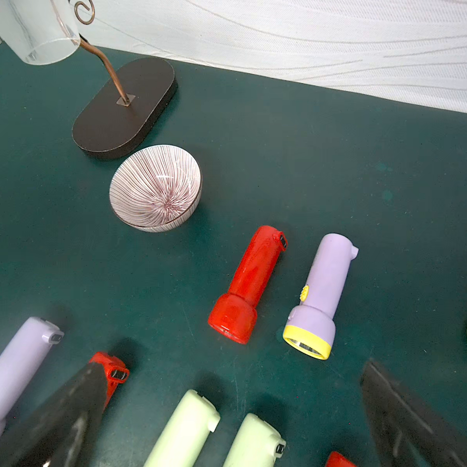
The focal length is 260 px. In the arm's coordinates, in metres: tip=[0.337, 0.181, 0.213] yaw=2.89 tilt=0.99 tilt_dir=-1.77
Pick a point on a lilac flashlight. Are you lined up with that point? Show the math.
Lilac flashlight: pixel (309, 329)
Where the gripper would land, going straight down: (245, 386)
Offset right in the picture ~ 0.062 m
Offset up in the picture ~ 0.044 m
Picture right, in the arm's axes = (cos(yaw), sin(yaw)) = (cos(2.89), sin(2.89)) = (-0.969, 0.249)
Picture up, in the arm's axes = (-sin(yaw), cos(yaw)) = (-0.249, -0.969)
Move = offset right * picture right + offset up * picture up = 0.062 * (-0.969, 0.249) + 0.044 * (-0.249, -0.969) = (-0.071, -0.027) m
New position = tip + move = (0.337, 0.181) + (-0.071, -0.027) = (0.266, 0.154) m
Length of the move = sqrt((-0.071)**2 + (-0.027)**2) = 0.076 m
Lined up (within 0.02 m)? 0.076 >= 0.02, so no
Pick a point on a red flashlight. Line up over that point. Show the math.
Red flashlight: pixel (231, 320)
Where the gripper would land, going straight down: (245, 386)
Offset right in the picture ~ -0.012 m
Offset up in the picture ~ 0.053 m
Picture right, in the arm's axes = (cos(yaw), sin(yaw)) = (cos(2.89), sin(2.89)) = (-0.969, 0.249)
Picture up, in the arm's axes = (-sin(yaw), cos(yaw)) = (-0.249, -0.969)
Move = offset right * picture right + offset up * picture up = -0.012 * (-0.969, 0.249) + 0.053 * (-0.249, -0.969) = (-0.002, -0.054) m
New position = tip + move = (0.337, 0.181) + (-0.002, -0.054) = (0.335, 0.127) m
Length of the move = sqrt((-0.002)**2 + (-0.054)**2) = 0.054 m
Already lined up (within 0.02 m)? 0.054 >= 0.02, so no
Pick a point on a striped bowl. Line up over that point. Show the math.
Striped bowl: pixel (156, 182)
Where the gripper would land, going straight down: (245, 386)
Offset right in the picture ~ -0.116 m
Offset up in the picture ~ 0.226 m
Picture right, in the arm's axes = (cos(yaw), sin(yaw)) = (cos(2.89), sin(2.89)) = (-0.969, 0.249)
Picture up, in the arm's axes = (-sin(yaw), cos(yaw)) = (-0.249, -0.969)
Move = offset right * picture right + offset up * picture up = -0.116 * (-0.969, 0.249) + 0.226 * (-0.249, -0.969) = (0.056, -0.248) m
New position = tip + move = (0.337, 0.181) + (0.056, -0.248) = (0.393, -0.067) m
Length of the move = sqrt(0.056**2 + (-0.248)**2) = 0.254 m
Already lined up (within 0.02 m)? 0.254 >= 0.02, so no
